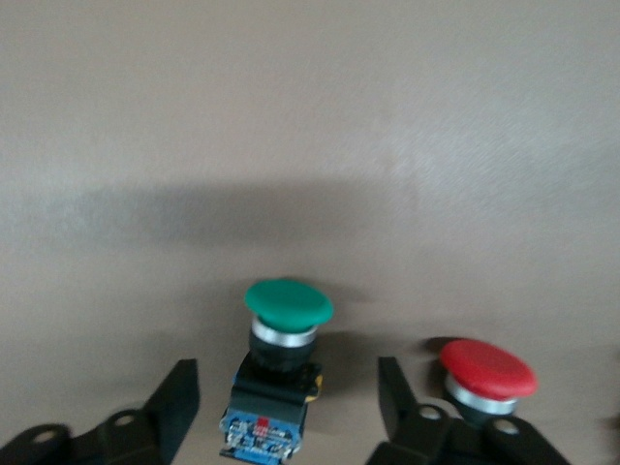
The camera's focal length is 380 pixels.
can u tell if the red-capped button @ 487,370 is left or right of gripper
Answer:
right
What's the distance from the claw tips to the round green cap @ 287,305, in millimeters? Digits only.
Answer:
30
